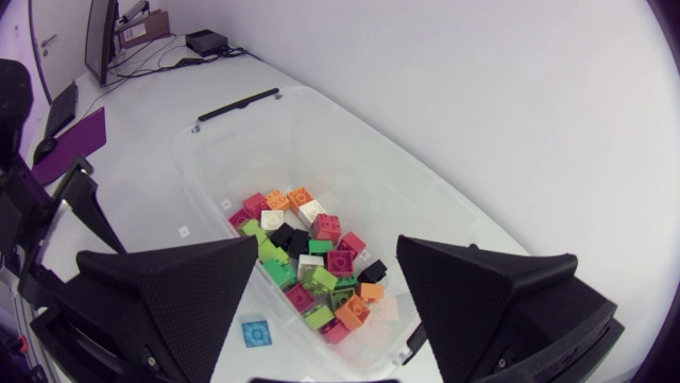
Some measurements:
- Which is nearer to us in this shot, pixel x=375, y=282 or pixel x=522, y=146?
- In the depth comparison of pixel x=375, y=282 and pixel x=522, y=146, the closer one is pixel x=375, y=282.
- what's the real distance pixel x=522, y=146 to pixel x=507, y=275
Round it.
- As the crow flies, pixel x=522, y=146 to pixel x=507, y=275 is 17 inches.
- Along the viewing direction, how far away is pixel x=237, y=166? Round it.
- The distance between the lens and pixel x=237, y=166 is 12 inches.
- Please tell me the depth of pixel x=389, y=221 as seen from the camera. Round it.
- As far as I can tell, pixel x=389, y=221 is 11 inches from the camera.
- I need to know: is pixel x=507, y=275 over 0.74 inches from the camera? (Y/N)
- Y
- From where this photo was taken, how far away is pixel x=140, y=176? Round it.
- Looking through the camera, pixel x=140, y=176 is about 15 inches away.
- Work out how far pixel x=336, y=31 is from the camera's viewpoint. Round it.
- Pixel x=336, y=31 has a depth from the camera of 20 inches.
